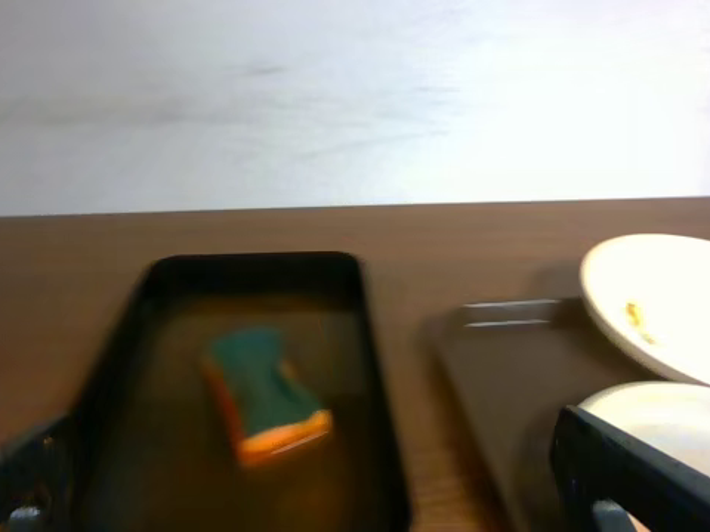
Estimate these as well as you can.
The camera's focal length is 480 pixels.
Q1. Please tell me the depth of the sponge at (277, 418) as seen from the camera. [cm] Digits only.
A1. 29.1

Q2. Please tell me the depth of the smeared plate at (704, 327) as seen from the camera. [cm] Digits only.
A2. 37.8

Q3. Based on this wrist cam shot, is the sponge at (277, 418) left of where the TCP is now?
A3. yep

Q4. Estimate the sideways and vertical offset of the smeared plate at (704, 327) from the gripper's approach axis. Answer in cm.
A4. right by 30.6 / down by 13.8

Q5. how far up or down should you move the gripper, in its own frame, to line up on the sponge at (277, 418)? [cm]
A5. down by 13.9

